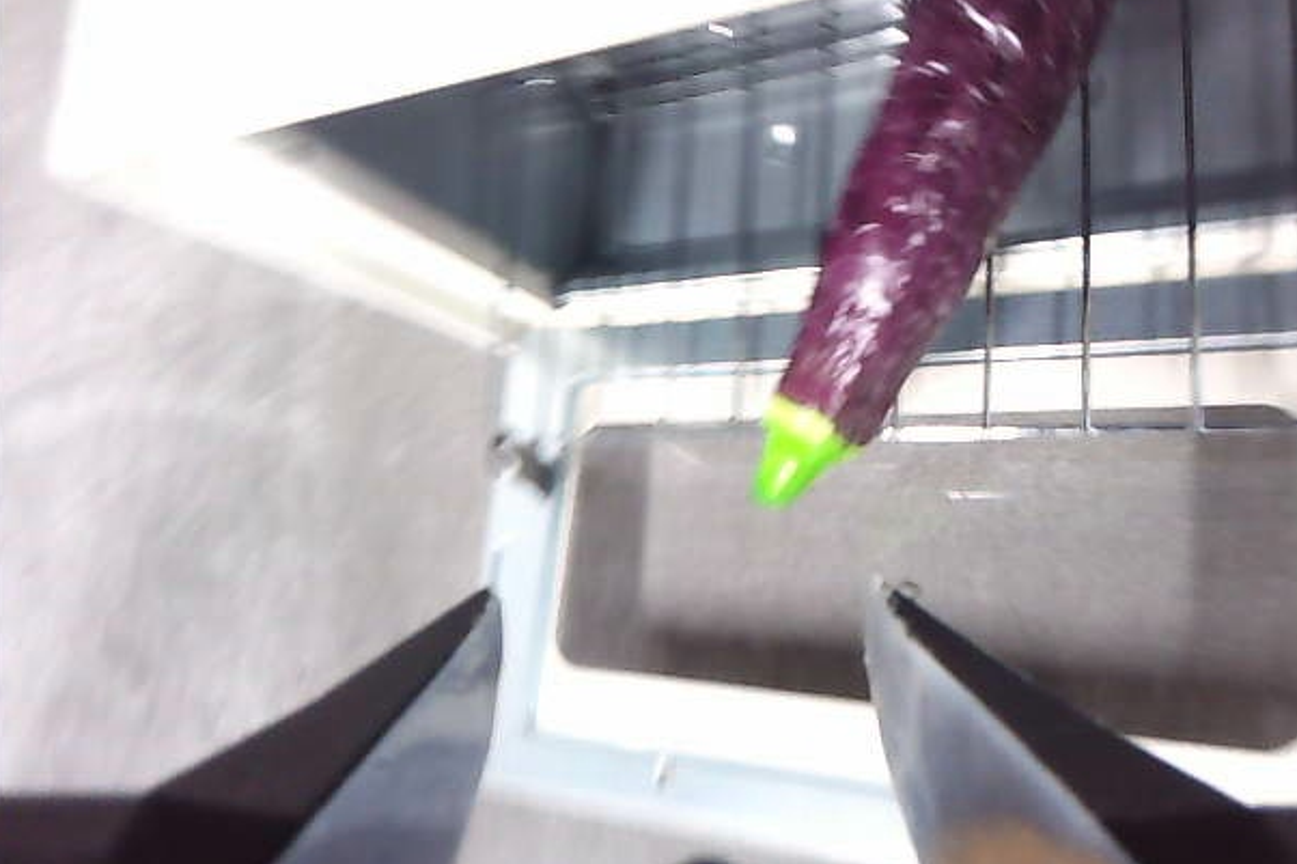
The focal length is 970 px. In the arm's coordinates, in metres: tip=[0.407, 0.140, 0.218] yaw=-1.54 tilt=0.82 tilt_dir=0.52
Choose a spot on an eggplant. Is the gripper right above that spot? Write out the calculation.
Eggplant: at (946, 169)
Going straight down, the gripper lands at: (974, 695)
Gap right in the image ≈ 0.027 m, after correcting for the viewing angle (in raw pixels, the point is left of the landing spot)
Gap up in the image ≈ 0.103 m
Image right, in the arm's axes = (cos(yaw), sin(yaw)) = (cos(-1.54), sin(-1.54)) = (0.031, -1.000)
Image up, in the arm's axes = (-sin(yaw), cos(yaw)) = (1.000, 0.031)
Move = gap right × image right + gap up × image up = 0.027 × (0.031, -1.000) + 0.103 × (1.000, 0.031) = (0.104, -0.024) m
Target = tip + move = (0.407, 0.140) + (0.104, -0.024) = (0.511, 0.116) m
Distance to move = √(0.104² + (-0.024)²) = 0.107 m
Lined up (within 0.02 m)? 0.107 ≥ 0.02, so no
